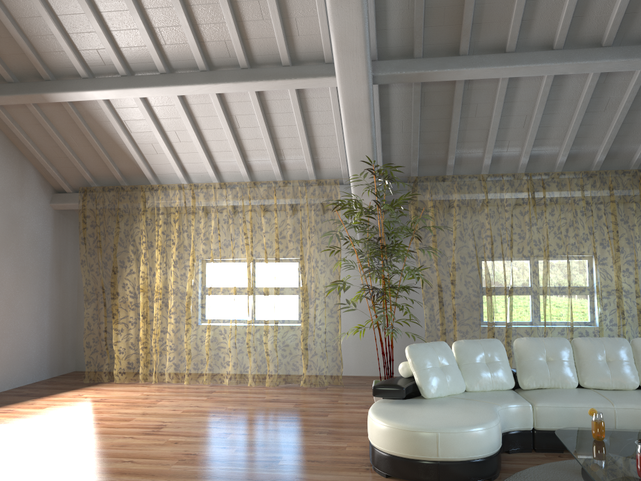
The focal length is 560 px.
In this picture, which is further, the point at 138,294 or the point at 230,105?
the point at 138,294

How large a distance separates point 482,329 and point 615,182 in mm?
4039

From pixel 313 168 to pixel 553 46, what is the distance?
3.01 m

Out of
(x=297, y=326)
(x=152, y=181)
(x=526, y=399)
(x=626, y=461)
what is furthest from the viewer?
(x=297, y=326)

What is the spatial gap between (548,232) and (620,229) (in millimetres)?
1383

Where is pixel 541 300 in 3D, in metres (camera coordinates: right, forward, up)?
(4.65, 11.65, -1.27)

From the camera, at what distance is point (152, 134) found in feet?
21.7

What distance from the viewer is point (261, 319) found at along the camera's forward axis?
1470 centimetres

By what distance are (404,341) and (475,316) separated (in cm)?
498

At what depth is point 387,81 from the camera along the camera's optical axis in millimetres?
5342

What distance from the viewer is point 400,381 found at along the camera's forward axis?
14.1ft

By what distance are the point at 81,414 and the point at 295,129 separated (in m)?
3.75

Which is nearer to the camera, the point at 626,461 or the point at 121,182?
the point at 626,461

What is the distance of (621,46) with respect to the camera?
5.06m

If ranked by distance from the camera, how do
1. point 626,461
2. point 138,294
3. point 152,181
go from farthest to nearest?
point 138,294 → point 152,181 → point 626,461

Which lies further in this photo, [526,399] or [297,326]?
[297,326]

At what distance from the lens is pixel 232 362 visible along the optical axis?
14.5 m

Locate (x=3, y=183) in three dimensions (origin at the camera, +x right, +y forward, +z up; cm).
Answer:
(-384, 672, 69)

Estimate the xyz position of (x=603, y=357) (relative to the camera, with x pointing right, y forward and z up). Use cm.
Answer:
(235, 460, -97)

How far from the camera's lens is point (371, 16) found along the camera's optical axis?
4.95m

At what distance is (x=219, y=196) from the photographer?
50.5ft

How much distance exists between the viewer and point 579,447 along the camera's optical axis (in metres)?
3.27

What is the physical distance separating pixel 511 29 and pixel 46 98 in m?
4.67
